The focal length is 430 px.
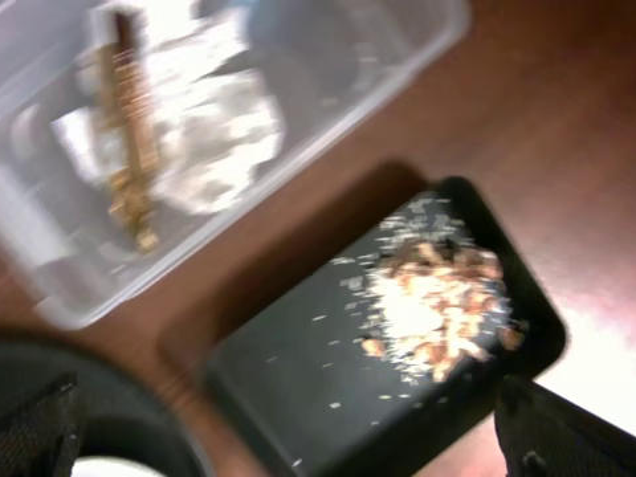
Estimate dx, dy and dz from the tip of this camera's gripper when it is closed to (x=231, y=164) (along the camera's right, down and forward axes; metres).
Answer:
(-0.058, -0.089, 0.222)

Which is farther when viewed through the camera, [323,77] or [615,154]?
[615,154]

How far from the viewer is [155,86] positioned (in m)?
0.32

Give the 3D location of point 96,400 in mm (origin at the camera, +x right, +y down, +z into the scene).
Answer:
(-185, 135, 343)

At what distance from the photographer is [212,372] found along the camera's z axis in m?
0.36

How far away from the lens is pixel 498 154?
399 mm

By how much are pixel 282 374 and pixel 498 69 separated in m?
0.33

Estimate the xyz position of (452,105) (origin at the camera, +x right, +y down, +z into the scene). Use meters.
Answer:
(0.118, -0.118, 0.389)

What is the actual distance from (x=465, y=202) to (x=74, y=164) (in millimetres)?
323

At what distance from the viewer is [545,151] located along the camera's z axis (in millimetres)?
407

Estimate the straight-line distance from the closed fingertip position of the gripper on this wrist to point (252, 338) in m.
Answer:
0.28

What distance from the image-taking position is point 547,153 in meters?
0.41

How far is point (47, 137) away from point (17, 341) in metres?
0.17

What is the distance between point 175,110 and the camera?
322 mm

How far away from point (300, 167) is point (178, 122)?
0.11 meters

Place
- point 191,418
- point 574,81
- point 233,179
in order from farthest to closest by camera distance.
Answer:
point 574,81, point 191,418, point 233,179

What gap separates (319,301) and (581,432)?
306 mm

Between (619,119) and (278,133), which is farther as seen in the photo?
(619,119)

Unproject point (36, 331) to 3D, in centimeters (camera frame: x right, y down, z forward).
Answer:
(-23.2, 7.7, 33.6)

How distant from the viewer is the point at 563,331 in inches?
14.82

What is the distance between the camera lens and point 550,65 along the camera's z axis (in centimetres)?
40.4

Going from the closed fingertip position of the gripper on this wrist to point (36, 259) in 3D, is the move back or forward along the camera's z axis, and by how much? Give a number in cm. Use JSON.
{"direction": "forward", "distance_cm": 16.8}

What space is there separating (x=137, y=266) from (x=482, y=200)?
0.935ft

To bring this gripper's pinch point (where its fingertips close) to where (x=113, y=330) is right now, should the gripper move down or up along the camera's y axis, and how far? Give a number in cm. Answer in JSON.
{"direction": "down", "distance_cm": 4.2}

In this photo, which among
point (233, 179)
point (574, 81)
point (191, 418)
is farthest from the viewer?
point (574, 81)

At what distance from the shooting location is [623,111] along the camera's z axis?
0.42 metres

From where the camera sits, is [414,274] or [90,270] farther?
[414,274]
